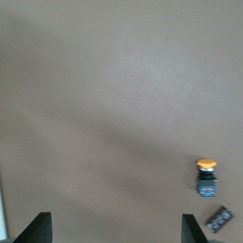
Along where the gripper points, the separation between its tips and the button at (207, 179) is 12.7 inches.
To be level with the component at (218, 218), the gripper must still advance 12.9 inches.
The side-to-side move that centers the gripper on the button at (207, 179) is 7.0 inches to the right.
Relative to the gripper, the component at (218, 218) is on the right.
